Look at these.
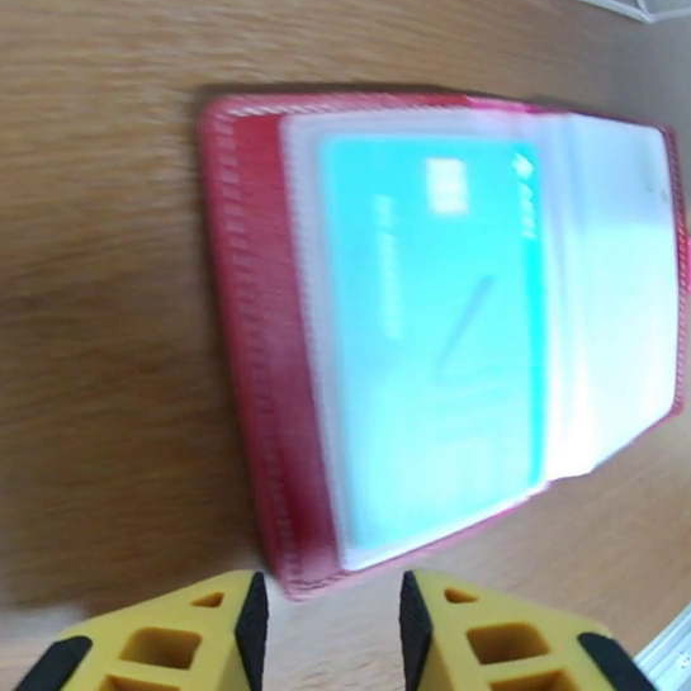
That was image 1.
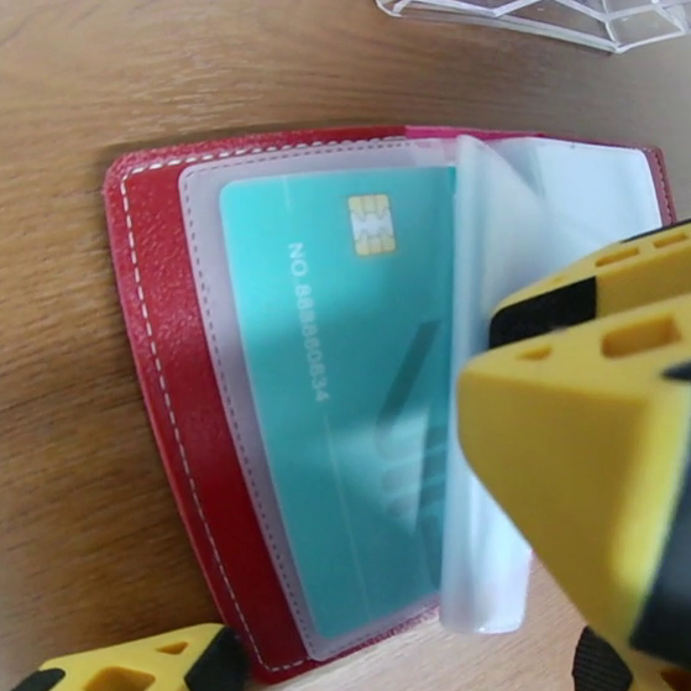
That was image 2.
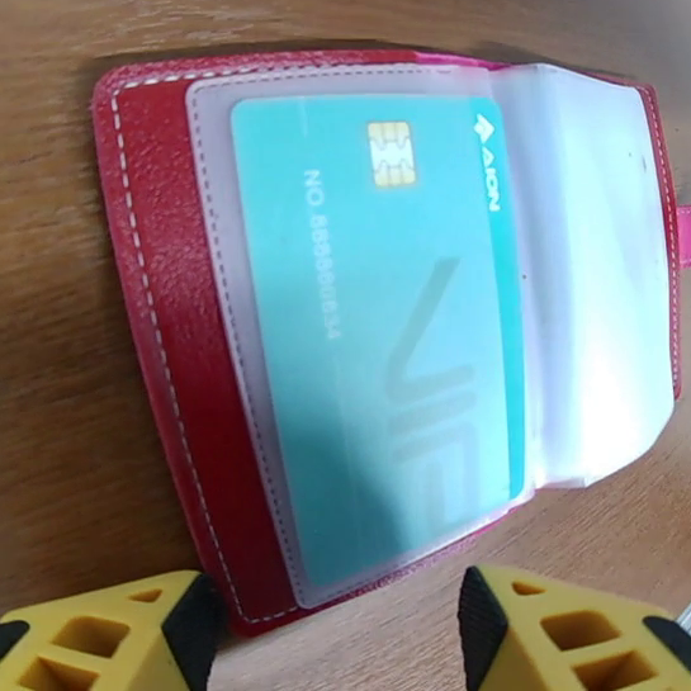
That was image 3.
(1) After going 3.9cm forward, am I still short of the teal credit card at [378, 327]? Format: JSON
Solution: {"value": false}
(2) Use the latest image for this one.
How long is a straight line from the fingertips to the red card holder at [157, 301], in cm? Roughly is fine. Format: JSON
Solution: {"value_cm": 6}
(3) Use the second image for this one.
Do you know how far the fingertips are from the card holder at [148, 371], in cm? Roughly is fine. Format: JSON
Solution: {"value_cm": 7}
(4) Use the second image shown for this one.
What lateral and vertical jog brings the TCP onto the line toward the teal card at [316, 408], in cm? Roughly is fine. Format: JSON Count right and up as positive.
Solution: {"right_cm": -2, "up_cm": 4}
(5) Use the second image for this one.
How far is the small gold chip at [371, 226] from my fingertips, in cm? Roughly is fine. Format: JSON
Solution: {"value_cm": 8}
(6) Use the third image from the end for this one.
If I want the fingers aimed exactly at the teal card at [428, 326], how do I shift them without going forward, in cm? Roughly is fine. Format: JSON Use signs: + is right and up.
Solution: {"right_cm": 1, "up_cm": 3}
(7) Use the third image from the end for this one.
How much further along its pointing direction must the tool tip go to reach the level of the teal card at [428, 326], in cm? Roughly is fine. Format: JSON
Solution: {"value_cm": 4}
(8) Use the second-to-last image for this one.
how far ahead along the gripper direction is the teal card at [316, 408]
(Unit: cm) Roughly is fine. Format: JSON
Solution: {"value_cm": 2}
